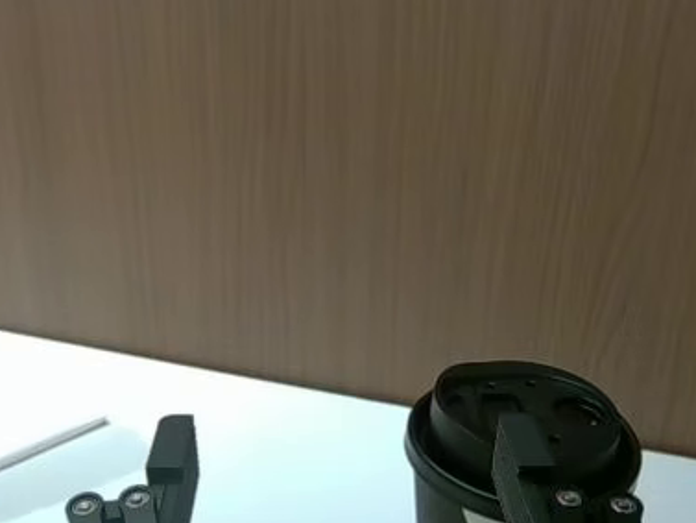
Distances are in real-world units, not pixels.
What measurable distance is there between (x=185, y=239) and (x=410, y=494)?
221 mm

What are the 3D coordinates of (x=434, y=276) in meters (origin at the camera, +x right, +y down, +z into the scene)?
(0.052, 0.009, 0.449)

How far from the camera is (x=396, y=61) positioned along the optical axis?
409 mm

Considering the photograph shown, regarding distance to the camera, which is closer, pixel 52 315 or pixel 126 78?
pixel 126 78

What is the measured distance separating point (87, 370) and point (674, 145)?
1.308 feet

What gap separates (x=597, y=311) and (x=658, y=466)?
9.8 centimetres

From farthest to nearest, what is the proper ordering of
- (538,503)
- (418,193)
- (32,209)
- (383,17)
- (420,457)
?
(32,209) > (418,193) > (383,17) > (420,457) > (538,503)

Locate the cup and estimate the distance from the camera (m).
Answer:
[471,481], 0.262 m

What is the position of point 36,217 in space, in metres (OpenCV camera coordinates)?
(-0.226, -0.032, 0.512)

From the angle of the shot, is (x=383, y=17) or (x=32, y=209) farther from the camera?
(x=32, y=209)

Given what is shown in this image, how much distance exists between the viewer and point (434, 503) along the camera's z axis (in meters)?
0.277

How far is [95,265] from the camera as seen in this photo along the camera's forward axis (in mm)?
512

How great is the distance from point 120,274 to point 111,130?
10.4cm

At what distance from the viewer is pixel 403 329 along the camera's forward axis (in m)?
0.467

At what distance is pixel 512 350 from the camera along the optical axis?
0.453 m

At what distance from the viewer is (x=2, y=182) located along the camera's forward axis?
50.9 centimetres

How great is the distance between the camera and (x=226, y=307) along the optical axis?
0.496 metres

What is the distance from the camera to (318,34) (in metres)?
0.415
